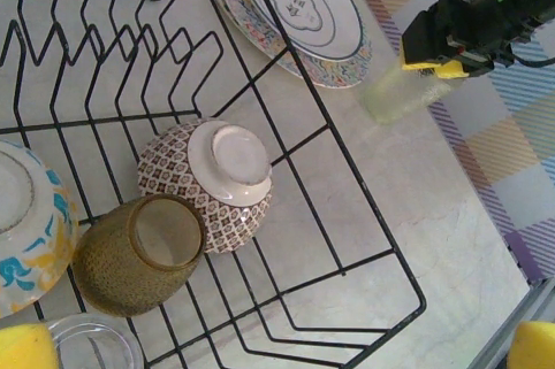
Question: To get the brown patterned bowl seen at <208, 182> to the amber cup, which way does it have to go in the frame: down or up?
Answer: down

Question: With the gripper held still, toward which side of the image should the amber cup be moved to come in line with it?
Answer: right

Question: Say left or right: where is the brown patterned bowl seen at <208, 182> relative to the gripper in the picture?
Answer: left

